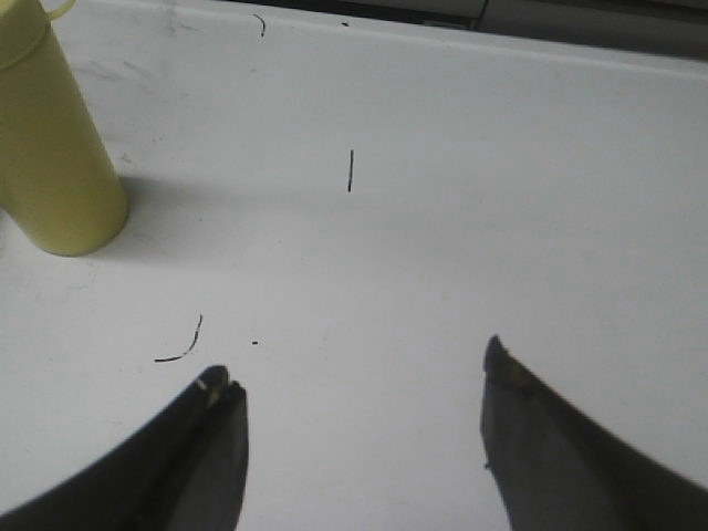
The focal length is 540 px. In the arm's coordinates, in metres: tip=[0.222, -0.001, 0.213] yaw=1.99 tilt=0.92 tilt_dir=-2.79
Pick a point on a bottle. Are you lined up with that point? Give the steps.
Bottle: at (62, 193)
Spot straight below the gripper: (333, 515)
Gap right in the image ≈ -0.148 m
Gap up in the image ≈ 0.148 m
Image right, in the arm's axes = (cos(yaw), sin(yaw)) = (cos(1.99), sin(1.99)) = (-0.407, 0.913)
Image up, in the arm's axes = (-sin(yaw), cos(yaw)) = (-0.913, -0.407)
Move = gap right × image right + gap up × image up = -0.148 × (-0.407, 0.913) + 0.148 × (-0.913, -0.407) = (-0.075, -0.195) m
New position = tip + move = (0.222, -0.001) + (-0.075, -0.195) = (0.147, -0.196) m
Distance to move = √((-0.075)² + (-0.195)²) = 0.209 m
Lined up (within 0.02 m)? 0.209 ≥ 0.02, so no
